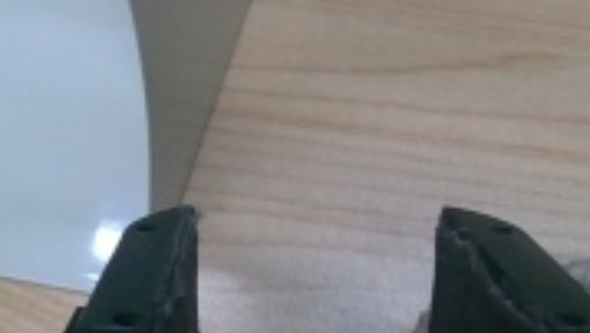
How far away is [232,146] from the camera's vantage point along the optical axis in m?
0.14

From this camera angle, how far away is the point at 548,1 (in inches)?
6.20

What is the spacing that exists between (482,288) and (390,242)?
0.05 metres

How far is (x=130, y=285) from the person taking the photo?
78mm

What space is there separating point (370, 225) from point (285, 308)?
22 millimetres

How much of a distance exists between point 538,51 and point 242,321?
8.2 centimetres

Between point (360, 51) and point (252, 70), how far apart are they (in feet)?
0.08

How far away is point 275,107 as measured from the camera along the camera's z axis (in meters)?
0.15

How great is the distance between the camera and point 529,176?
5.30 inches

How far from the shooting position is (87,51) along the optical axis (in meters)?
0.16

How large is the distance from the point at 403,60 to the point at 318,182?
0.111ft

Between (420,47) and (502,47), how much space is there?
1.6cm

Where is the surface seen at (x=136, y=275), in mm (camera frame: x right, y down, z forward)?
(-18, 13, 81)

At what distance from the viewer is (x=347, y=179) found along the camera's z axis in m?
0.14

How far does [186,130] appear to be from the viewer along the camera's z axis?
0.455ft

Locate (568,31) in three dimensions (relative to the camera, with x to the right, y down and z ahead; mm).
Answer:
(56, -27, 153)

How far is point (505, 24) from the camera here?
0.509 ft

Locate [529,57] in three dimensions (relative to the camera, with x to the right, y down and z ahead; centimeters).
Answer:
(4.7, -2.1, 15.0)
